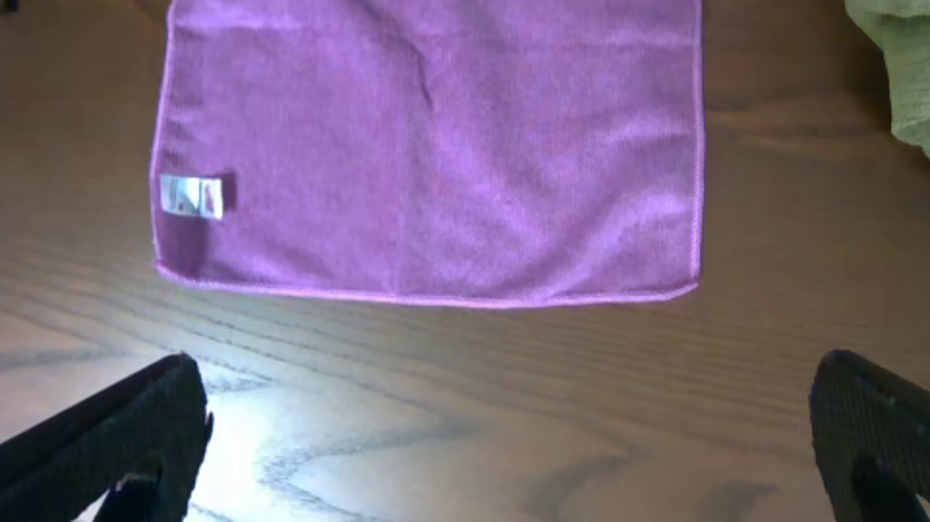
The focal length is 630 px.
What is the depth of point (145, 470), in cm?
8.4
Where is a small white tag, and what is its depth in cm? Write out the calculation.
Location: (188, 194)
Endpoints: (161, 194), (221, 199)
Apparent size = √((221 − 161)² + (199 − 194)²) = 60 px
Real size ≈ 3.3 cm
Distance from the camera = focal length × real size ÷ apparent size = 630 × 3.3 ÷ 60 = 34.6 cm
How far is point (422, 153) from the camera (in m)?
0.342
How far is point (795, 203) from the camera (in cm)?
34.7
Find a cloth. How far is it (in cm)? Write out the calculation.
Location: (434, 87)
Endpoints: (167, 66), (698, 66)
Apparent size = 698 − 167 = 531 px
Real size ≈ 29.4 cm
Distance from the camera = focal length × real size ÷ apparent size = 630 × 29.4 ÷ 531 = 34.9 cm
